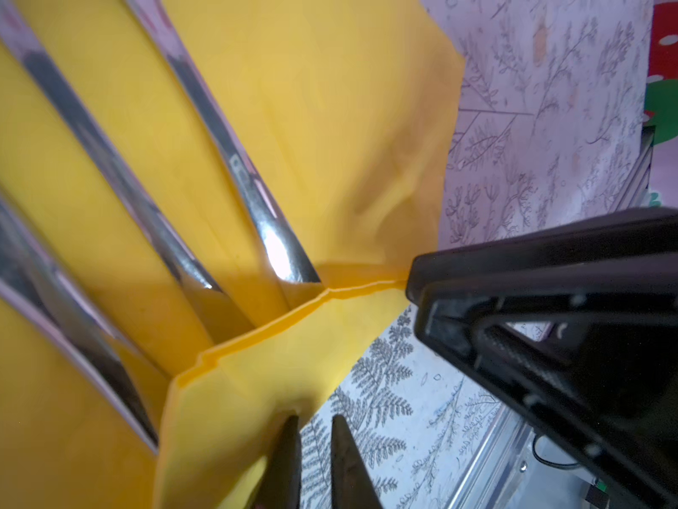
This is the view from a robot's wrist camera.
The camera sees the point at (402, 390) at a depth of 13.6 cm.
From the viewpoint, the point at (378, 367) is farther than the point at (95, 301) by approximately 6.6 cm.
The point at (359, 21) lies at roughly 9.1 cm from the camera.
